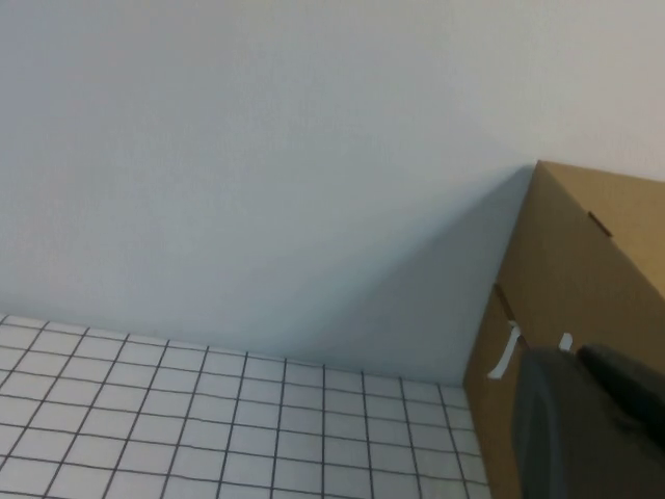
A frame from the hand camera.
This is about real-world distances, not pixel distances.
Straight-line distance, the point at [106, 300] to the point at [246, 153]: 10 inches.
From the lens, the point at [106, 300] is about 30 inches away.
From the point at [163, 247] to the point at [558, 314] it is 17 inches.
